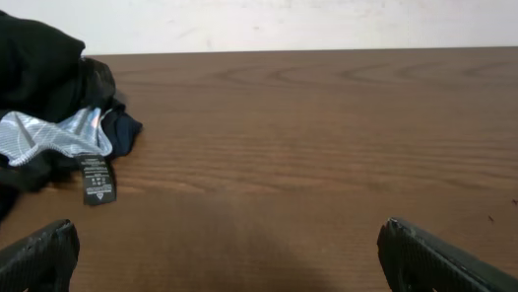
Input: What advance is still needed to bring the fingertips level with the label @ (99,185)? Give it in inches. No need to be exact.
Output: 7 in
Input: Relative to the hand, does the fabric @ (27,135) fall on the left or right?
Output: left
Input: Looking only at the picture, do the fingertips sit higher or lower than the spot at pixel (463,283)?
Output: higher
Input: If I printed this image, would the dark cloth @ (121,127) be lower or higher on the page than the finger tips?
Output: higher
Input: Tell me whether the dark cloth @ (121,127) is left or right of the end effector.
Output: left
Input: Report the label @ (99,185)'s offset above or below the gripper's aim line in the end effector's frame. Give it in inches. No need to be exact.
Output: down by 5 in
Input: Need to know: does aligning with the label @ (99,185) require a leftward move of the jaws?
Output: yes
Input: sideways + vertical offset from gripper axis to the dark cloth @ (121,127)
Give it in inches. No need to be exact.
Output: left by 5 in, down by 4 in
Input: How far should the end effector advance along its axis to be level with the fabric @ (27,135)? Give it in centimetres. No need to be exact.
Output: 17 cm
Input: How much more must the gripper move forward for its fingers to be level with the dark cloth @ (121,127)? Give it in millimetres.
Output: 253 mm
